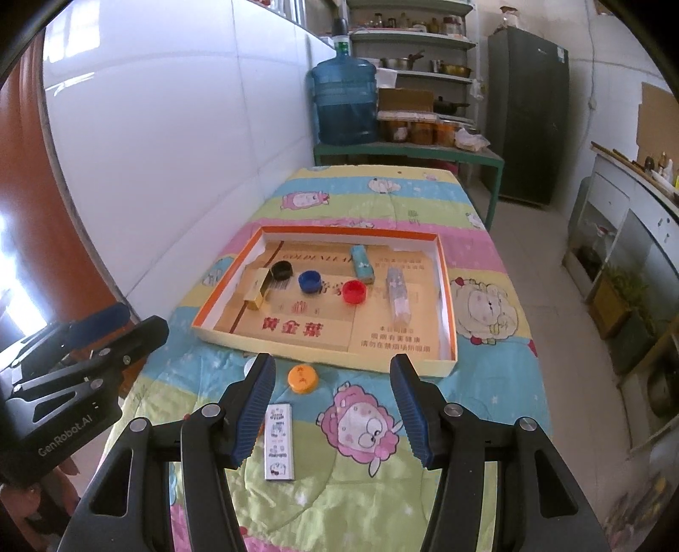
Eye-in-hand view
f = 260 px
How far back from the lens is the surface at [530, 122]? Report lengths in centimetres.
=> 120.4
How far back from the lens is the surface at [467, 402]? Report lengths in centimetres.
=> 22.1
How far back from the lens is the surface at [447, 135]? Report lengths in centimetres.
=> 88.7
